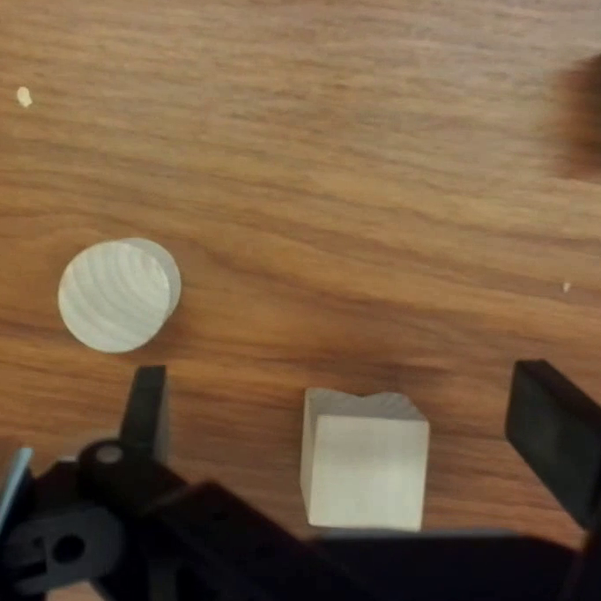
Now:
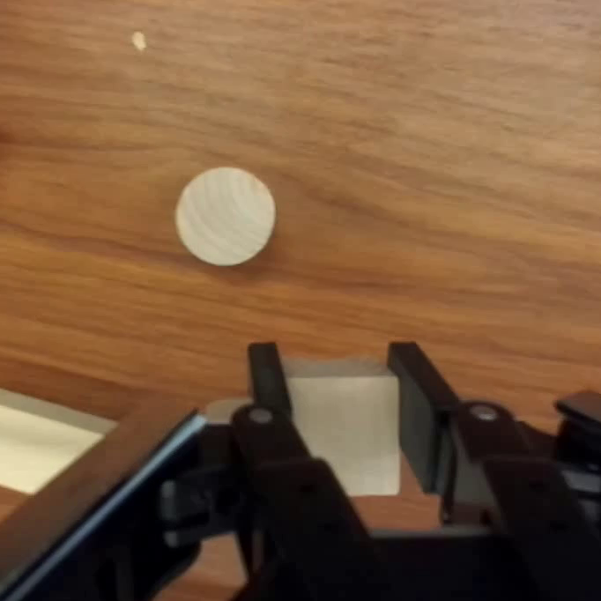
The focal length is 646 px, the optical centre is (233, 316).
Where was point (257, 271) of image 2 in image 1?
[164, 349]
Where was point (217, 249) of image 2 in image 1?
[105, 335]
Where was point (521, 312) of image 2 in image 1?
[458, 386]
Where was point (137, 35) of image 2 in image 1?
[22, 91]
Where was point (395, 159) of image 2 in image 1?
[312, 223]
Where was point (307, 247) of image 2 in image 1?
[220, 320]
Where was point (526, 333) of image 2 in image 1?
[465, 409]
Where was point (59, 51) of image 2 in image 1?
out of view
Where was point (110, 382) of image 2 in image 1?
hidden
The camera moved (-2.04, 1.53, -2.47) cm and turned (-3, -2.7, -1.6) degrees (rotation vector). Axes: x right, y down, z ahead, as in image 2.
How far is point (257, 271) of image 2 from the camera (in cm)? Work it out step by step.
In image 1: (164, 349)
Lens distortion: small
Without the rotation = (164, 349) rotated by (3, 2.7, 1.6) degrees = (194, 314)
Disparity in x = 194 − 257 = -63 px
Pixels from centre = 194 − 233 = -39 px
Depth = (focal length × move right − pixels from centre × move ahead) / disparity = (646 × (-2.04) − (-39) × (-2.47)) / (-63) = (-1317.84 − 96.33) / (-63) = -1414.17 / (-63) = 22.4 cm
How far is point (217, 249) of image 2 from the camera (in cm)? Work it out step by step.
In image 1: (105, 335)
Lens distortion: small
Without the rotation = (105, 335) rotated by (3, 2.7, 1.6) degrees = (136, 298)
Disparity in x = 136 − 217 = -81 px
Pixels from centre = 136 − 233 = -97 px
Depth = (focal length × move right − pixels from centre × move ahead) / disparity = (646 × (-2.04) − (-97) × (-2.47)) / (-81) = (-1317.84 − 239.59) / (-81) = -1557.43 / (-81) = 19.2 cm
